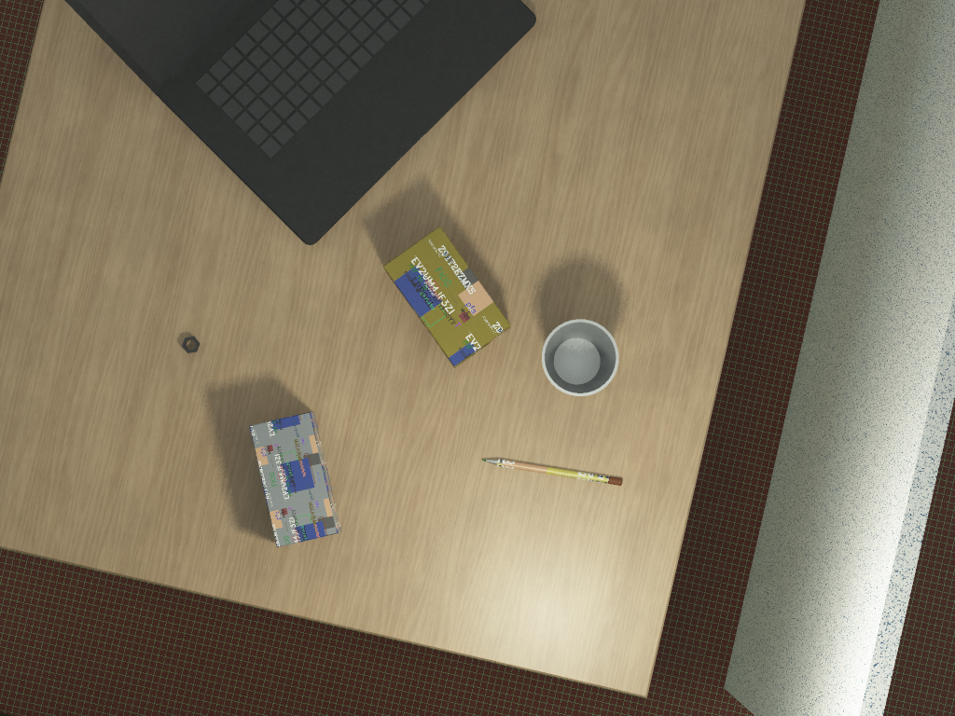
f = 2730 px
Depth comparison between the point at 51,571 and the box @ 295,479: which is farther?
=> the point at 51,571
Let me check the distance from the box @ 295,479 to the cup @ 580,357.
=> around 0.33 m
depth of the pen @ 556,472
=> around 2.82 m
